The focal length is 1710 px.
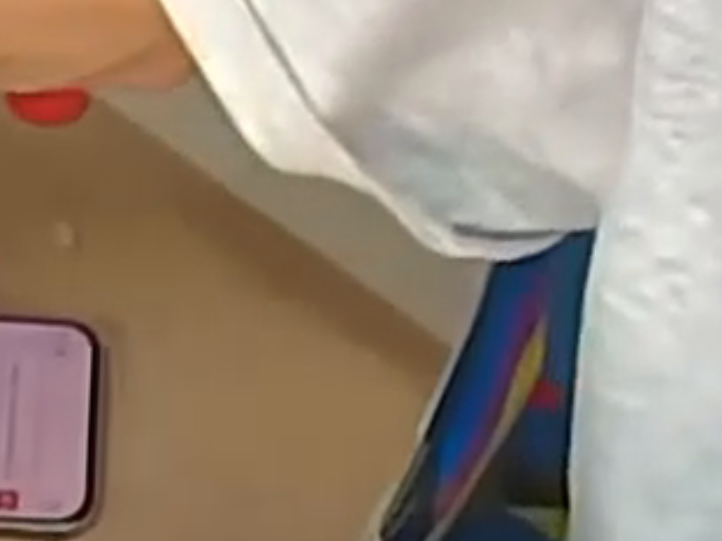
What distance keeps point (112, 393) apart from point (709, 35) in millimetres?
279

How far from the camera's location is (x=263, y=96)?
373 mm

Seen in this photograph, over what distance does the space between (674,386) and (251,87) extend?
11.0 centimetres

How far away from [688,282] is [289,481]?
8.19 inches

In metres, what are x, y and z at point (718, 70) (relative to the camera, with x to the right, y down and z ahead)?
(0.065, -0.036, 0.322)

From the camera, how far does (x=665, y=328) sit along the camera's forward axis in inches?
14.24

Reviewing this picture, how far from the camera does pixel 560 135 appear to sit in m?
0.379

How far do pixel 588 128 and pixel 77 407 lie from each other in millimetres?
221

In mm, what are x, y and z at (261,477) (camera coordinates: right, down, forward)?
(-31, 64, 532)

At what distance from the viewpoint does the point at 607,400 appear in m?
0.379

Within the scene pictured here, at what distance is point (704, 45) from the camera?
12.53 inches

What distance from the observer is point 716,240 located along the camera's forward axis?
34.3 centimetres

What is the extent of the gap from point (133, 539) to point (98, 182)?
0.144m

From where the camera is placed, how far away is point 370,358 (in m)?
0.566

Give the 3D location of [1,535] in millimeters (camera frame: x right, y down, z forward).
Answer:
(-107, 79, 501)

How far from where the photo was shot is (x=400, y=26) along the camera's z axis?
352mm

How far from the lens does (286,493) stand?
20.73 inches
